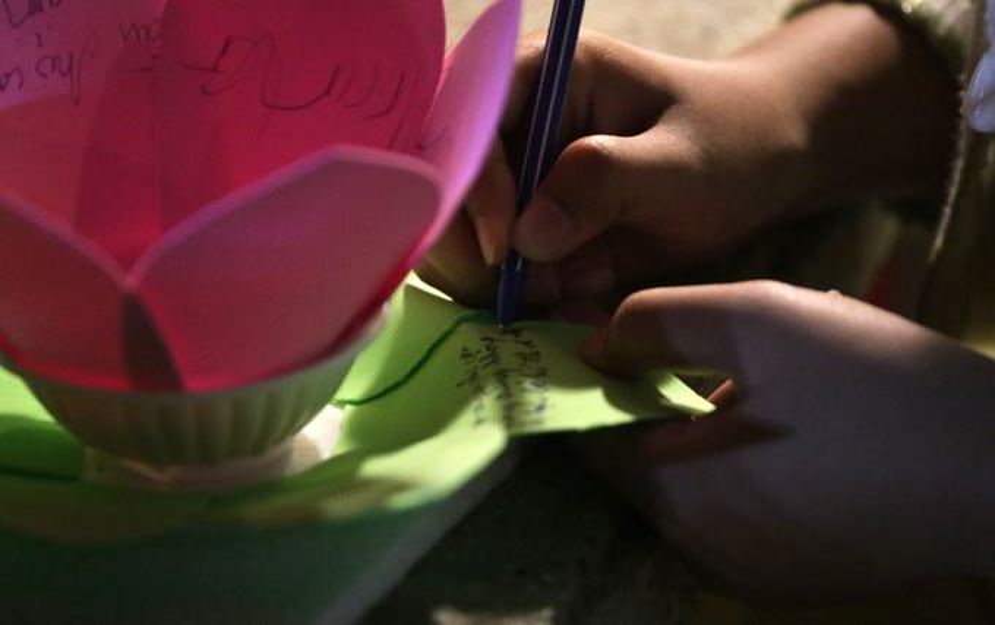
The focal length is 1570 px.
At what distance from the camera does the white plastic cup base appear? (Unit: mm) -> 346 mm
Please tell me how long the white plastic cup base is. (Unit: mm) -> 56 mm
